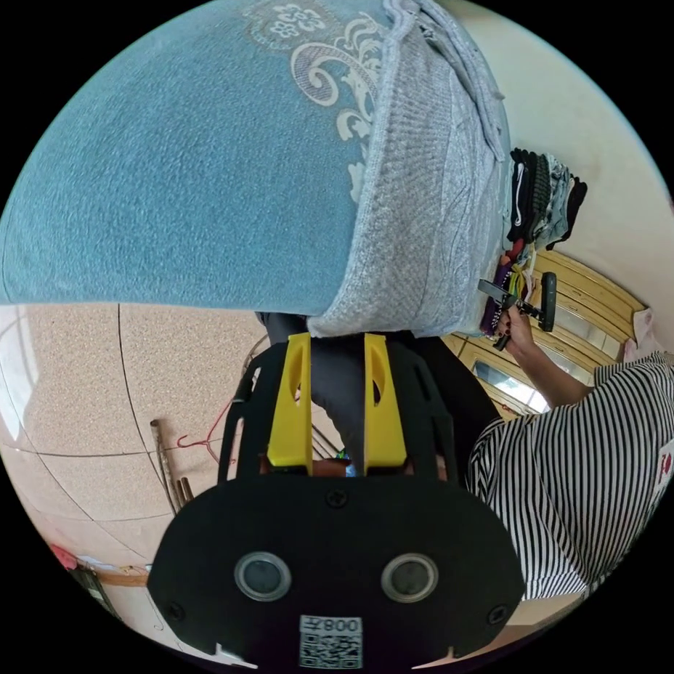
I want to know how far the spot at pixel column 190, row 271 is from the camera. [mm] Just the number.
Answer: 90
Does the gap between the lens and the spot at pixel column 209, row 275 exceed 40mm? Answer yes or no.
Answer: Yes.
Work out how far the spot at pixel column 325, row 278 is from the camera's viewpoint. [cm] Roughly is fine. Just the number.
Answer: 15
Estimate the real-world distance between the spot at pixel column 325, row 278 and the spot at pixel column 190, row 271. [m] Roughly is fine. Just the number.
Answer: 0.10
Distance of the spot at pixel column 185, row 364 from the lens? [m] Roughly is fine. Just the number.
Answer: 0.67
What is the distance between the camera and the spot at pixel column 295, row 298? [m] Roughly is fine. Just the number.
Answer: 0.16
